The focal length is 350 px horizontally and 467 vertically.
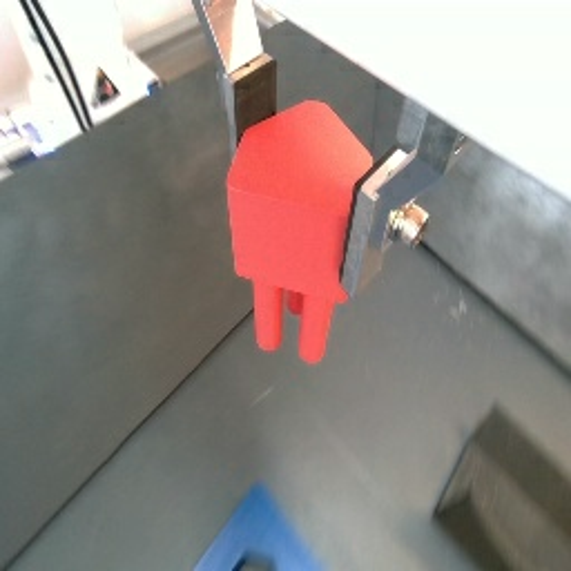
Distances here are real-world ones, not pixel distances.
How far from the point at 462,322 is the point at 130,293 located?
392 millimetres

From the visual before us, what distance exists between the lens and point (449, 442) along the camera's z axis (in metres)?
0.369

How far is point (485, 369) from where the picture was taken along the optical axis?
1.350 ft

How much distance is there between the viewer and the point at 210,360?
396 millimetres

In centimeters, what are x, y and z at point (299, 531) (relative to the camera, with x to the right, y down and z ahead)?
(2.0, 17.1, 32.4)

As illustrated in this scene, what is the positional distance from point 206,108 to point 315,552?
1.142 ft

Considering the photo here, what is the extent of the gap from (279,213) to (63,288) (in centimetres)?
25.7

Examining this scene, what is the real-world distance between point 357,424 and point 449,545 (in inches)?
4.53

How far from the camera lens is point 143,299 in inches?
13.66

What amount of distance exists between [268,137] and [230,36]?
0.105ft

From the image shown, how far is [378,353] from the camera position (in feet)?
1.355

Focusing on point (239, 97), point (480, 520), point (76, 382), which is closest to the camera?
point (239, 97)

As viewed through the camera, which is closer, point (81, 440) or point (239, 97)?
point (239, 97)

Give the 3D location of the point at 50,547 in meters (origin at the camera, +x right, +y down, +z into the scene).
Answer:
(-0.202, 0.173, 0.306)

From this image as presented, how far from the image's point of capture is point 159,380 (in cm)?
36.2

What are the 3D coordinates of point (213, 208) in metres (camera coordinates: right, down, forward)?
(-0.072, -0.065, 0.383)

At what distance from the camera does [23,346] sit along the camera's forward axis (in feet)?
0.956

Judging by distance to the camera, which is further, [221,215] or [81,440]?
[221,215]

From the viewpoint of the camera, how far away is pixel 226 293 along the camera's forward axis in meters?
0.400

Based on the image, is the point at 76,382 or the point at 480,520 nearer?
the point at 480,520

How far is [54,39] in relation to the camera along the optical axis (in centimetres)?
35.6

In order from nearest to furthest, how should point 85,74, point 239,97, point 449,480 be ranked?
point 239,97 → point 449,480 → point 85,74

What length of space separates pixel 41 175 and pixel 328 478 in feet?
1.092
